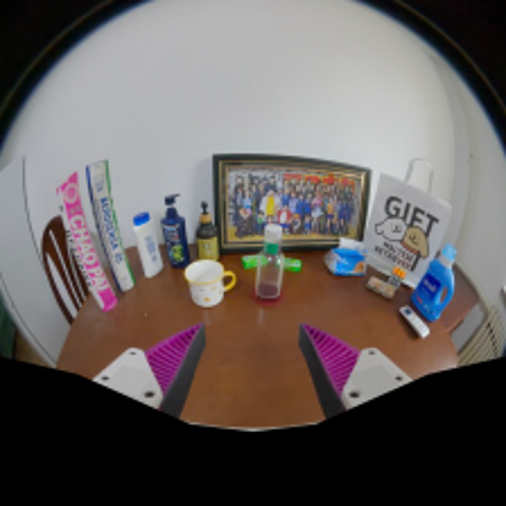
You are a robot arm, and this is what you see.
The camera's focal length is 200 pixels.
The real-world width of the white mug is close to 0.110 meters.
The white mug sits 0.448 meters from the camera.
